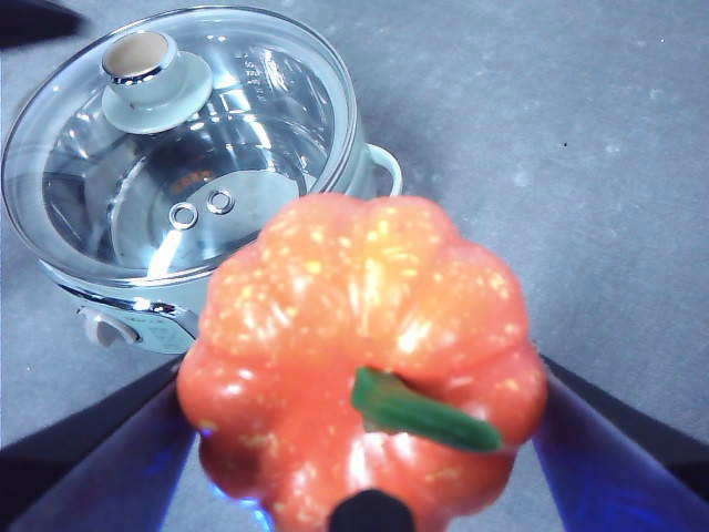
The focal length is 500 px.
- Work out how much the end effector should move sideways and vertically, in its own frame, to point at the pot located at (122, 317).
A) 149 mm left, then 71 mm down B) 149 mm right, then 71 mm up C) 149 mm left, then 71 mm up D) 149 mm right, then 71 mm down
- A
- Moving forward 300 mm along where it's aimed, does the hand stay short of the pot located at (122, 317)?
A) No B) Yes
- A
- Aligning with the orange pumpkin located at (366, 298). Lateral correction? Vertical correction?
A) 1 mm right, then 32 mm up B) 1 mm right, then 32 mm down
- A
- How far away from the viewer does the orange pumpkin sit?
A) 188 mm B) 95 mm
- B
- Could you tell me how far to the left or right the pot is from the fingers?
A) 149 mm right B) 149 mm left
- B
